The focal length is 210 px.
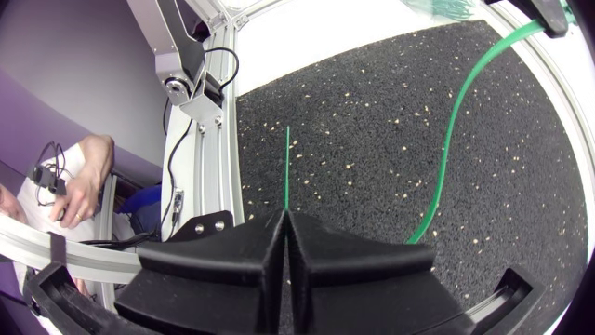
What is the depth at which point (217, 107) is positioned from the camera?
0.344 meters

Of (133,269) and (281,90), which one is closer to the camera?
(133,269)

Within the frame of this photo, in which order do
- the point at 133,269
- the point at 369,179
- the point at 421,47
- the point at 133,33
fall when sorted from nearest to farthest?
the point at 133,269, the point at 369,179, the point at 421,47, the point at 133,33

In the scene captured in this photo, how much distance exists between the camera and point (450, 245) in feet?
0.561

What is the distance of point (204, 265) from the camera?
1.43 inches

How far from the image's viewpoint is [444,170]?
0.669 feet

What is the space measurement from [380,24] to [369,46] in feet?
0.325

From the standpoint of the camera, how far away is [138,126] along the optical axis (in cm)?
114.3

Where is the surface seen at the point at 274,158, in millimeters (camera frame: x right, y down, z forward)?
(-20, 2, 307)

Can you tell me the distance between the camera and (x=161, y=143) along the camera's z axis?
1.319 m

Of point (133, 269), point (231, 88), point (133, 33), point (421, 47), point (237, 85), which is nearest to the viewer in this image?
point (133, 269)

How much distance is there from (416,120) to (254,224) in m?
0.258

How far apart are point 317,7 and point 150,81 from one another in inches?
53.74

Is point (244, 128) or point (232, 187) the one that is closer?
point (232, 187)

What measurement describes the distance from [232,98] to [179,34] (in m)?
0.164

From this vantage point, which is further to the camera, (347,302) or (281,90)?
(281,90)

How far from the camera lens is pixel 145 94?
3.942 ft

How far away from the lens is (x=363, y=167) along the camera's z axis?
25.0cm

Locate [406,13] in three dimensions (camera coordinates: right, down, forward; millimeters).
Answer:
(260, -317, 332)

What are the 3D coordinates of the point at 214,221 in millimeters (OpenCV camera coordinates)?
(-102, 89, 269)

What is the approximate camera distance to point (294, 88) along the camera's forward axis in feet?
1.132

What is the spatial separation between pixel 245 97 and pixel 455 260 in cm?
42.0

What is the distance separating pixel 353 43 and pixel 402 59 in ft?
0.355
